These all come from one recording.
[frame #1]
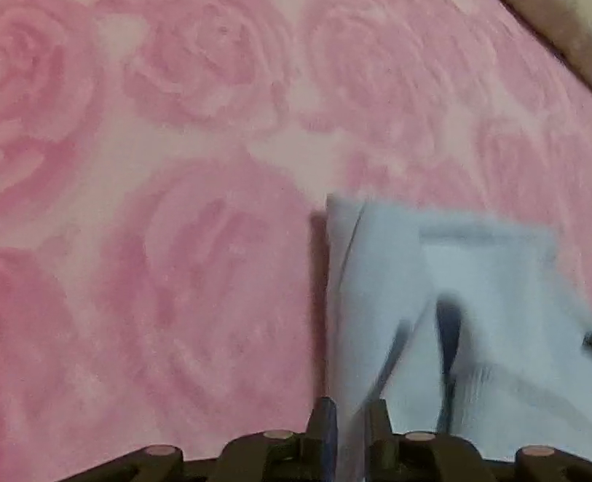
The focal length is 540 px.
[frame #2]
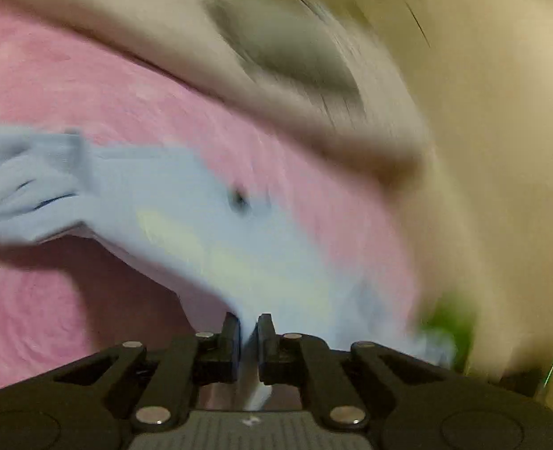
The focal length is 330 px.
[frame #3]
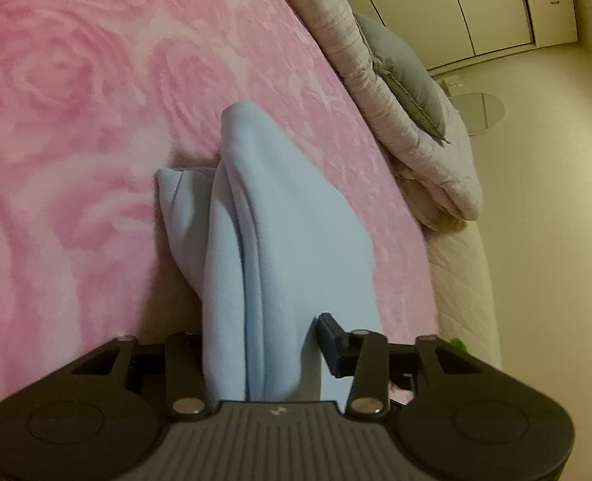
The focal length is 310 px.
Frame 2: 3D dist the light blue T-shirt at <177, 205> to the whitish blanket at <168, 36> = 363 mm
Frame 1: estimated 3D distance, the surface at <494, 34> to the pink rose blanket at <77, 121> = 441 mm
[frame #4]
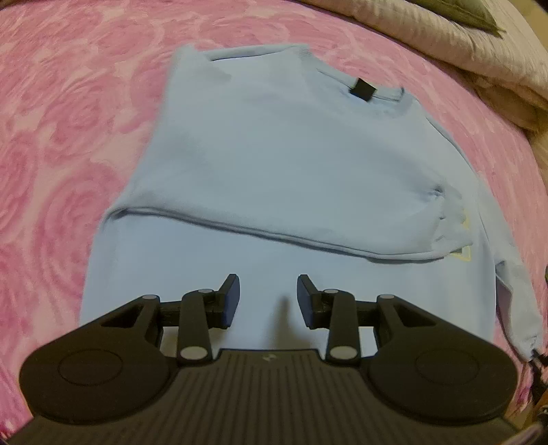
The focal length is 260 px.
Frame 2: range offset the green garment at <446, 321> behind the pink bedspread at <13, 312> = 666 mm
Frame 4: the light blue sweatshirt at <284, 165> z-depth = 239 mm
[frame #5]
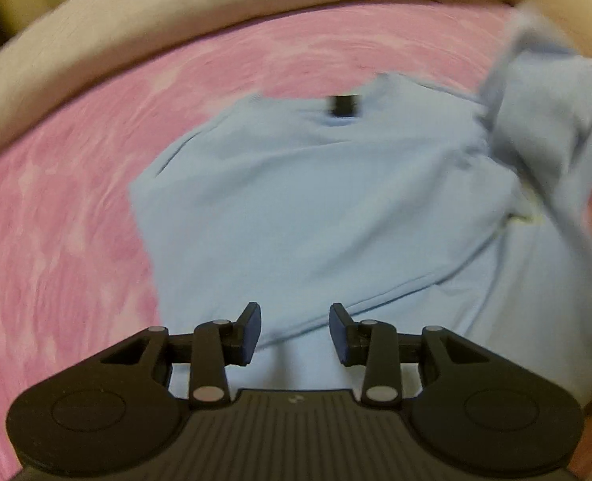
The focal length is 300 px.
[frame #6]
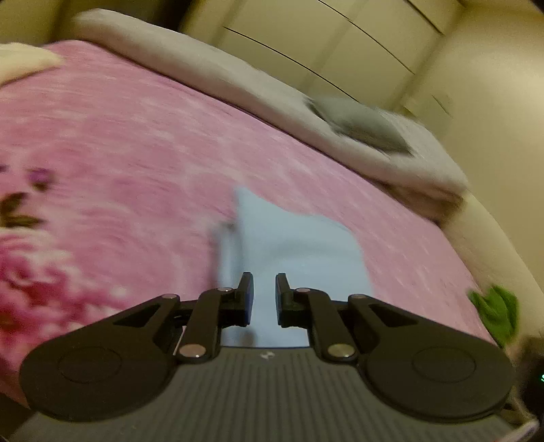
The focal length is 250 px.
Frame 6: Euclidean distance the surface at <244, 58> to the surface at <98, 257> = 2066 mm
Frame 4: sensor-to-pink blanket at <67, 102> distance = 203 mm
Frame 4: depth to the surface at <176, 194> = 200 mm
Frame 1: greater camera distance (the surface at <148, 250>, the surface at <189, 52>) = the surface at <189, 52>
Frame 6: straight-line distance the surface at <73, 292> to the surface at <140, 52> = 824 mm
